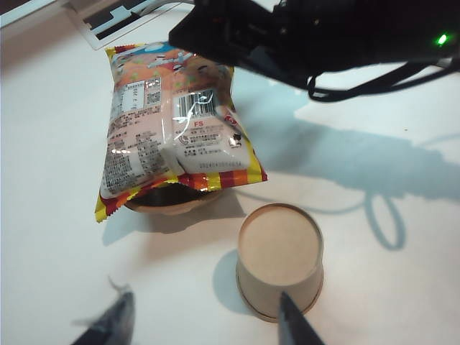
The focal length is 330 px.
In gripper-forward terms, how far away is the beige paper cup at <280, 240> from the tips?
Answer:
Along where the gripper points, the separation between its tips and the beige paper cup at <280, 240> is 9.5 cm.
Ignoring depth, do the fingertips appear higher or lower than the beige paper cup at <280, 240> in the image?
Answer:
The fingertips are lower in the image.
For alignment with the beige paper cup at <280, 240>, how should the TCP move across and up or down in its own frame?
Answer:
To line the gripper up with the beige paper cup at <280, 240> in its own frame, it should move 3.6 cm right and 5.7 cm down.
